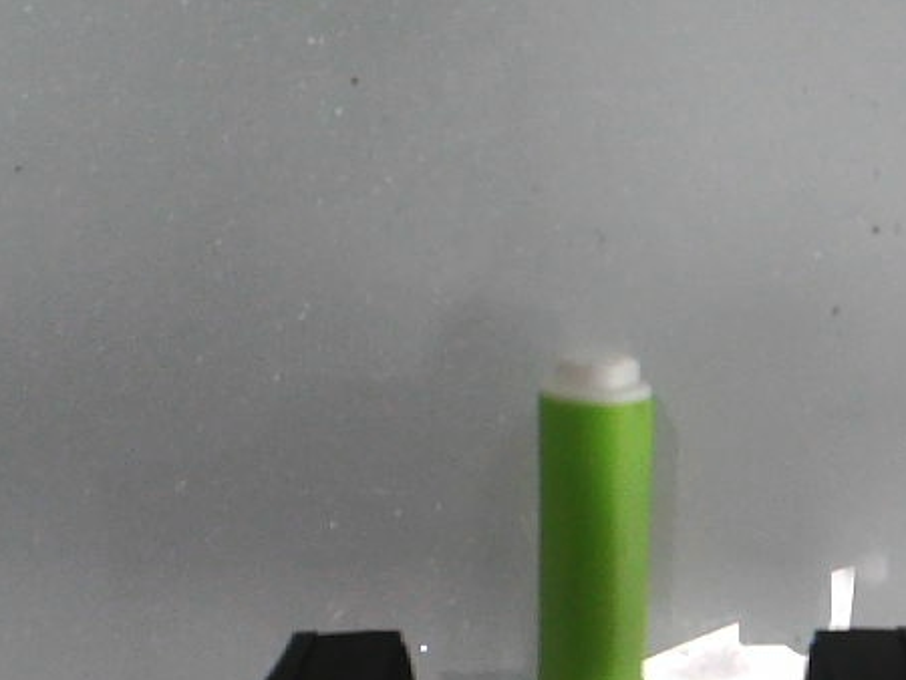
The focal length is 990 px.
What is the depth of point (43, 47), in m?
0.14
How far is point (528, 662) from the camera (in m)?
0.15
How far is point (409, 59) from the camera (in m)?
0.14
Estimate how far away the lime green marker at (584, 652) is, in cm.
14.8
